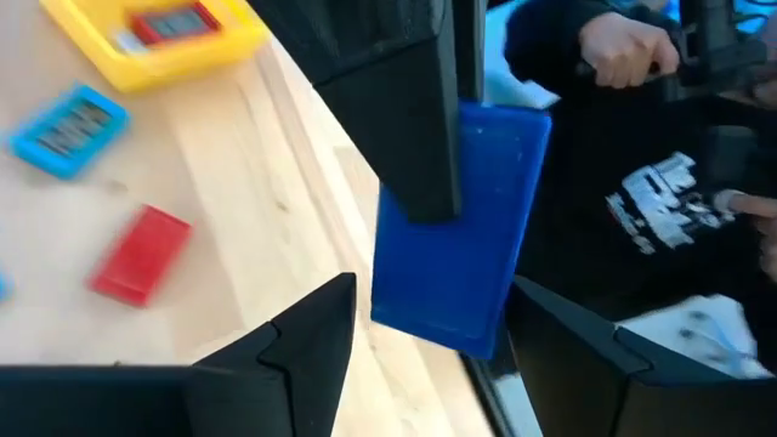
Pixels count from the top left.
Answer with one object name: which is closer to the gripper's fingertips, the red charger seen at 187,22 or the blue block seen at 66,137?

The blue block.

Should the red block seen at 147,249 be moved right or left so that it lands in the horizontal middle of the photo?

Right.

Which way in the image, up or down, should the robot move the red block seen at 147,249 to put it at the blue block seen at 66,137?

Up.

